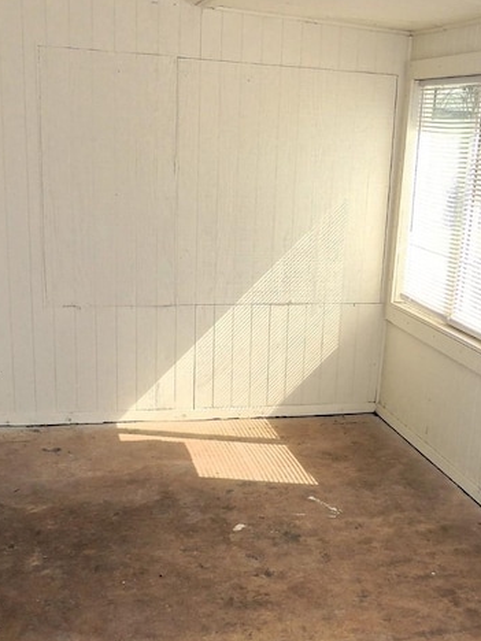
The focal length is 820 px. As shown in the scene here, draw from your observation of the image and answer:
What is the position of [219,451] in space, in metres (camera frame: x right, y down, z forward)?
(-0.11, 0.75, 4.64)

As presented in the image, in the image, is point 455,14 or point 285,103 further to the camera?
point 285,103

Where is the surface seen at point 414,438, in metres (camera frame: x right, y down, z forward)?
(1.04, 0.71, 4.79)

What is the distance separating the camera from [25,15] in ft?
14.5

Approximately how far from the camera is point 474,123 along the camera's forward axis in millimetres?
4253

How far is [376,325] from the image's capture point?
5.28 meters

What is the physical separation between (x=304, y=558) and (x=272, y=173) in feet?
7.87

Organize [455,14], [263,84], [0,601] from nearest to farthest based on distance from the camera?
[0,601] → [455,14] → [263,84]

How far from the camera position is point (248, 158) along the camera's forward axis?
15.9ft

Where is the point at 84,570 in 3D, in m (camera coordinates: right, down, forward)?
(-0.63, 1.01, 3.30)

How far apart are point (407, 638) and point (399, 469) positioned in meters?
1.63

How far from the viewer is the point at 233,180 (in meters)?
4.86

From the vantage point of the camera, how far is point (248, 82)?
15.7 ft

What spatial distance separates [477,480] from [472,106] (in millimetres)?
1962

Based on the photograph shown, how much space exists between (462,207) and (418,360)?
0.95 m

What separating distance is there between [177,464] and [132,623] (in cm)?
151

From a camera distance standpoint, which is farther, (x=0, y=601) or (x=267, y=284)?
(x=267, y=284)

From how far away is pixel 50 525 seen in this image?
145 inches

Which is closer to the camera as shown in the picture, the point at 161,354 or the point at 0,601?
the point at 0,601

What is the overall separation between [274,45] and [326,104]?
1.47 ft

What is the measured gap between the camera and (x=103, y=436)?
15.7 feet

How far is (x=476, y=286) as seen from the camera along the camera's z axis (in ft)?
13.8

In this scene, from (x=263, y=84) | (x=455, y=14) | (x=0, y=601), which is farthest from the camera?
(x=263, y=84)
